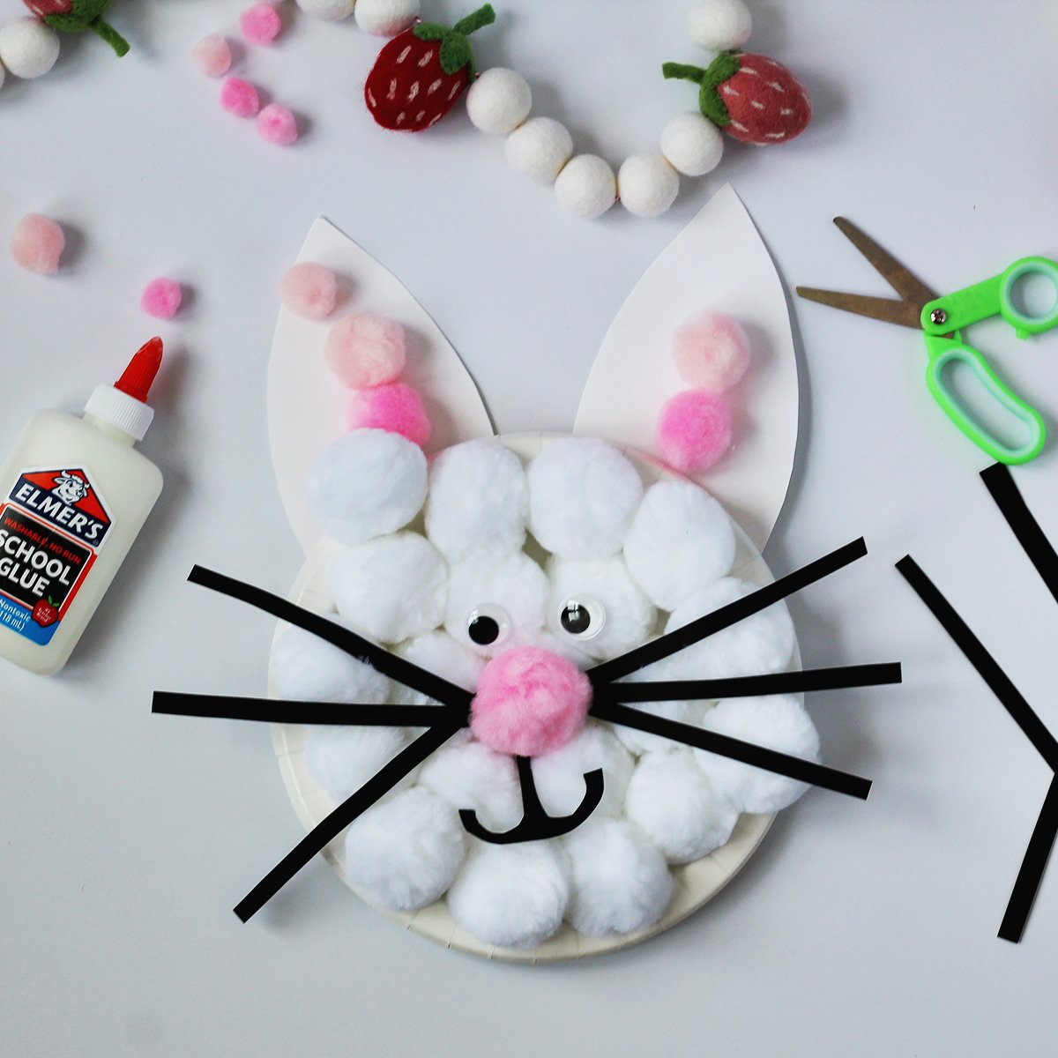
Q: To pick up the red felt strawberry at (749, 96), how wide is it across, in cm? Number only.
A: 3.7
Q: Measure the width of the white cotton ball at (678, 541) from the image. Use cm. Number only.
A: 4.4
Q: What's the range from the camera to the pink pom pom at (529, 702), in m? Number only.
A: 0.624
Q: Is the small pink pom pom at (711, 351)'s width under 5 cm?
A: yep
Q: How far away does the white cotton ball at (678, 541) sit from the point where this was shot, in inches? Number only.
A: 25.6
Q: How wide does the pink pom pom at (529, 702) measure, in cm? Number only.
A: 5.0
